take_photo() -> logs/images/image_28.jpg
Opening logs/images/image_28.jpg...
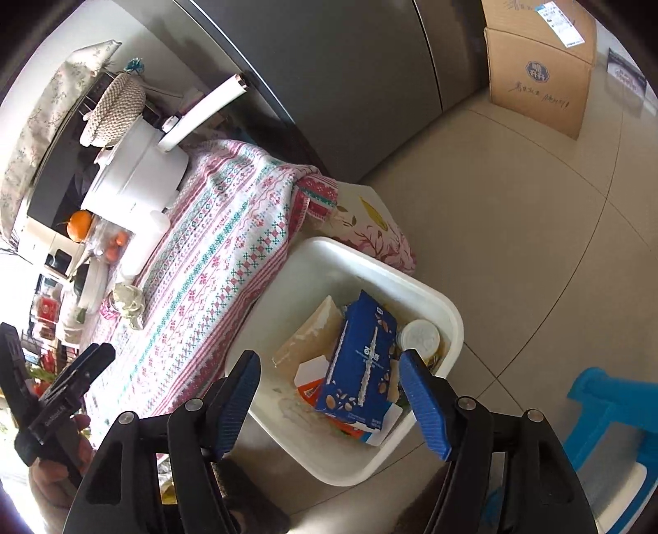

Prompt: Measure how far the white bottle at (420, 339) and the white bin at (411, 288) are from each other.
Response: 0.106 m

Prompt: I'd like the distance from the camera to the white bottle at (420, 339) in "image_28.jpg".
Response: 0.310 m

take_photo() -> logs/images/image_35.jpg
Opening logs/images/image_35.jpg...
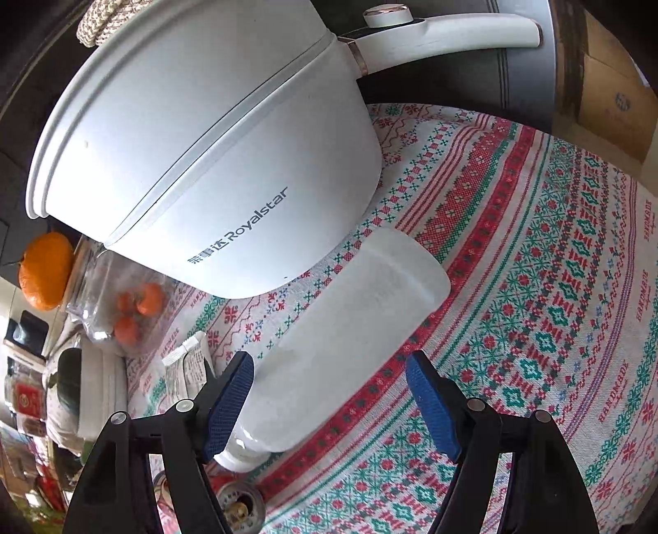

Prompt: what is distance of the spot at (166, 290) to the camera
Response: 0.247 m

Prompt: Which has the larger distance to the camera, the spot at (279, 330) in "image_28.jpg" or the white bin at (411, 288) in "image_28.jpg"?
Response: The spot at (279, 330) in "image_28.jpg"

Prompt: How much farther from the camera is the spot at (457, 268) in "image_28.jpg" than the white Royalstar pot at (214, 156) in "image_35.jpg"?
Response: 0.390 m

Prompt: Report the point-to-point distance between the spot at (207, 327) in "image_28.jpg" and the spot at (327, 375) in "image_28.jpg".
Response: 0.147 m

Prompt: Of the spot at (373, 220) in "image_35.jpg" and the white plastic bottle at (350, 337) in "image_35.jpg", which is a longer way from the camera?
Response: The spot at (373, 220) in "image_35.jpg"

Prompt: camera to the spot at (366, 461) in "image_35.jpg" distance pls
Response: 0.121 m

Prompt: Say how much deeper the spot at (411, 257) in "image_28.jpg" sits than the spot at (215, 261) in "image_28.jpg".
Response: 0.125 m

